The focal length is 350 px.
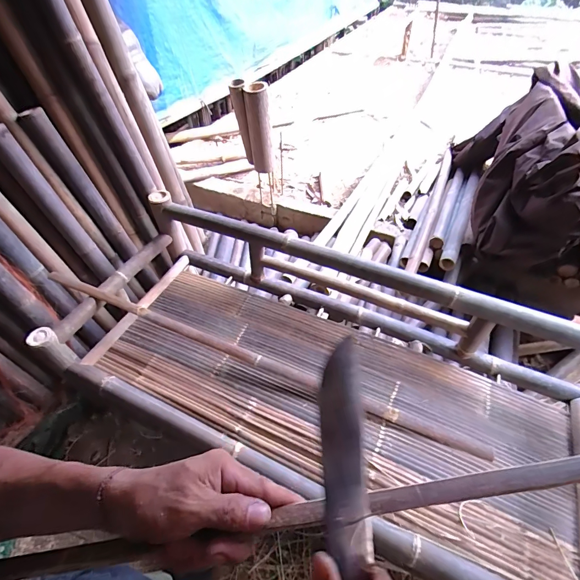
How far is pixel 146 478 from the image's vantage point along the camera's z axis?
264 millimetres

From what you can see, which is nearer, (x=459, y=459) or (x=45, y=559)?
(x=45, y=559)

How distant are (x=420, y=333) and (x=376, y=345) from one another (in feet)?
0.55

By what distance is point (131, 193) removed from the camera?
1416 mm

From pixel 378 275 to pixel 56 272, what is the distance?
112.9 cm

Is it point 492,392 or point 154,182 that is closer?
point 492,392

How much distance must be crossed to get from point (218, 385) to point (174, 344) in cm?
23.3

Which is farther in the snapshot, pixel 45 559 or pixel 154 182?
pixel 154 182

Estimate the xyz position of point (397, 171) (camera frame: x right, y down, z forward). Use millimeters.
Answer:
(681, -751, 2198)

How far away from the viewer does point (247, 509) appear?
256 mm

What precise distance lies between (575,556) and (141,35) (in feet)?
8.09

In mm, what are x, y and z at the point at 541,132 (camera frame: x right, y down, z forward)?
(927, -580, 1276)

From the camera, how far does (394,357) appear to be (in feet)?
3.87

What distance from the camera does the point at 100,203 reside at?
138.0 cm

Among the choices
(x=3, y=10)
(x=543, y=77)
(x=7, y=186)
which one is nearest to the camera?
(x=3, y=10)

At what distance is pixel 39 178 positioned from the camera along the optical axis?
3.868 feet

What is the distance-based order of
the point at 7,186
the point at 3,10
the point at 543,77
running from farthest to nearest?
the point at 543,77 → the point at 7,186 → the point at 3,10

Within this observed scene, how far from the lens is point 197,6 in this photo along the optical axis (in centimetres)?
200.4

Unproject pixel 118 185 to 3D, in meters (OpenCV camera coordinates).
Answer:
(-0.690, -0.418, 1.386)

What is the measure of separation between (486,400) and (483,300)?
1.075 ft

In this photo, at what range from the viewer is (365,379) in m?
1.12

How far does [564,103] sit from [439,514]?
1.47 m

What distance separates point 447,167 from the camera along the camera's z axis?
2084 mm
